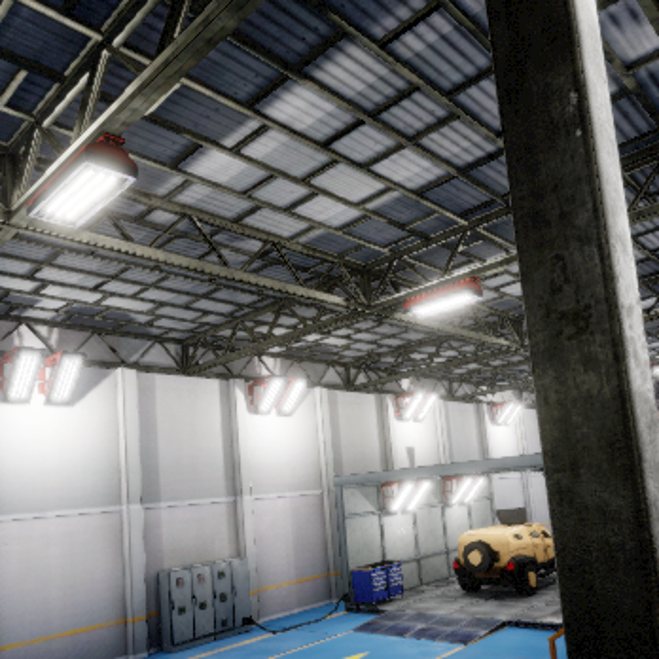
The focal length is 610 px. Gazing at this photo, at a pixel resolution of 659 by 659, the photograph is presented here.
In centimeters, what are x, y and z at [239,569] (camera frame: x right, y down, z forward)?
(-276, 741, 1786)

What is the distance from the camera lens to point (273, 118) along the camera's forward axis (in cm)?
897

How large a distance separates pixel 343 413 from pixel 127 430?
933cm

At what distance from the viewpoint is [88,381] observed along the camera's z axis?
55.4ft

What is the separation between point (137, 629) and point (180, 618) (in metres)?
1.17

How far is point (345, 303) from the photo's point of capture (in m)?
13.6

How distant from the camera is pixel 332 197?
11.1 metres

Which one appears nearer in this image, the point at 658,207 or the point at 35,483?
the point at 658,207

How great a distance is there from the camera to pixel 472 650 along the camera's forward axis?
1327 cm

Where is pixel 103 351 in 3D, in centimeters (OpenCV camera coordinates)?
(-639, 73, 1749)

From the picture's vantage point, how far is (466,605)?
17.5 metres

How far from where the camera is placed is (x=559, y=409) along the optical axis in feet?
9.10

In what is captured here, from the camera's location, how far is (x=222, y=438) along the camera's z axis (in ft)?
64.0

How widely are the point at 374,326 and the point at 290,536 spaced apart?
25.7 ft

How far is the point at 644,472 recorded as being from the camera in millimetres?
2529

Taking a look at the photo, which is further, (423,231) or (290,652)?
(290,652)

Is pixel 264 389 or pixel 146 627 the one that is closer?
pixel 146 627

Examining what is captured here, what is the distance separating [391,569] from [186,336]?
1018 centimetres

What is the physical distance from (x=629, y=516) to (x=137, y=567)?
1618cm

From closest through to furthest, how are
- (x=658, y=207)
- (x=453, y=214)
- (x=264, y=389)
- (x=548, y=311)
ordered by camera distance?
(x=548, y=311)
(x=658, y=207)
(x=453, y=214)
(x=264, y=389)

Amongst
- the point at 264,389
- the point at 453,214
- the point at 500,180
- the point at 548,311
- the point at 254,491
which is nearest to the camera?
the point at 548,311

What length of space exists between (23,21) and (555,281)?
6.69m

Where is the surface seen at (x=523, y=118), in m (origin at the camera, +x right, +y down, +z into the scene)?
(0.97, -1.02, 3.16)
